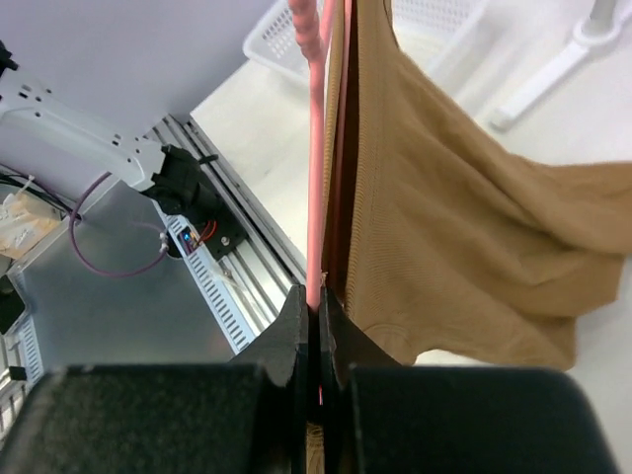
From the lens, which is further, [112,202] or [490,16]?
[112,202]

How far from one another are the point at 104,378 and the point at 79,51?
845 millimetres

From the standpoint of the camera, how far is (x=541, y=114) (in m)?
0.53

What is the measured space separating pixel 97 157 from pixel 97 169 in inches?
16.00

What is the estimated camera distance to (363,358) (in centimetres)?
8.0

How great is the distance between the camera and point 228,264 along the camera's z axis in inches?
24.98

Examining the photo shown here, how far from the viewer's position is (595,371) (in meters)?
0.40

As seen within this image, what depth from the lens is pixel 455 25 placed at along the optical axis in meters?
0.60

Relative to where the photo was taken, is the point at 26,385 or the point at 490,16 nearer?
the point at 490,16

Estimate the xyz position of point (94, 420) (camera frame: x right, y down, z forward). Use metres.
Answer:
(-0.018, 0.014, 0.031)

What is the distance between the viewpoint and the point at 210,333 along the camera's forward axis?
0.60m

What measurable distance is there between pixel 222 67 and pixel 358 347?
2.945 feet

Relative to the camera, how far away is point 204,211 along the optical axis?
64.6 cm

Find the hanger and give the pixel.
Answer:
(314, 148)

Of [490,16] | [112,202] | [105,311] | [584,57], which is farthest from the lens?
[112,202]

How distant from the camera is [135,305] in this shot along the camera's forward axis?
2.221ft

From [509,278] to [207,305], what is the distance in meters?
0.44

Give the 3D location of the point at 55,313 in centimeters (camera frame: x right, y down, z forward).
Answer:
(-51.8, 14.2, 74.9)
